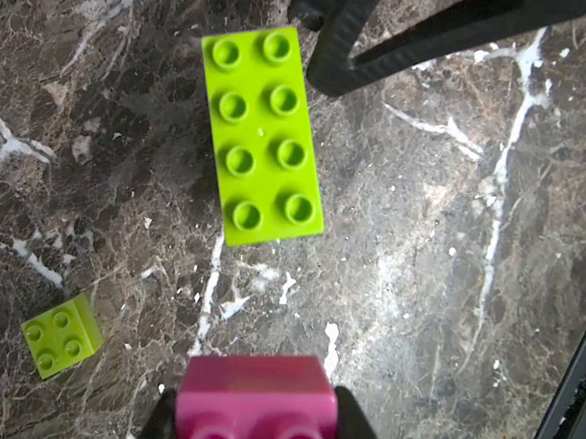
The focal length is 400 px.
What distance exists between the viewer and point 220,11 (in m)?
0.242

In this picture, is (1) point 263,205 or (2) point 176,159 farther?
(2) point 176,159

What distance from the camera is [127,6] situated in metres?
0.233

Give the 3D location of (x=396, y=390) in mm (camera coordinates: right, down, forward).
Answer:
(62, 98, 271)

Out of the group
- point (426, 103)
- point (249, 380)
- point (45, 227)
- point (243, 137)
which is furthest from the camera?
point (426, 103)

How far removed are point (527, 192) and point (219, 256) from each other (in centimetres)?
20.3

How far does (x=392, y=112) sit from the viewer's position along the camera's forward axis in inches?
10.37

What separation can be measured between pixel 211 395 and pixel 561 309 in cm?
27.8

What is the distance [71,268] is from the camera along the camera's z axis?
0.235 metres

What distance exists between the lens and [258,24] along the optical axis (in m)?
0.247

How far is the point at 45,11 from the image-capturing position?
22.4 centimetres

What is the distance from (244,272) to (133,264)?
68 millimetres

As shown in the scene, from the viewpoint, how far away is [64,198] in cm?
23.2

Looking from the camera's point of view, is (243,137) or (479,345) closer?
(243,137)

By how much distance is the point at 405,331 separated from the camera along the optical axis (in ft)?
0.888

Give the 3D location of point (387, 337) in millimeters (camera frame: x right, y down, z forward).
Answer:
(57, 68, 269)

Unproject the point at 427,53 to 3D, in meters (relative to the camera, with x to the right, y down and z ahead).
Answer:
(0.042, -0.051, 0.131)

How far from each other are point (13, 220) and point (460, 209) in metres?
0.280

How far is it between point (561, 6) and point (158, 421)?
0.138 meters

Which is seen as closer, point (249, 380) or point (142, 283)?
point (249, 380)

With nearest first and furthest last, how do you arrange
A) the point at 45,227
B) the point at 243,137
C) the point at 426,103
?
the point at 243,137 < the point at 45,227 < the point at 426,103

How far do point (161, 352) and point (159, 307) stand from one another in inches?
0.98

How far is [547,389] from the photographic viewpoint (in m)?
0.287
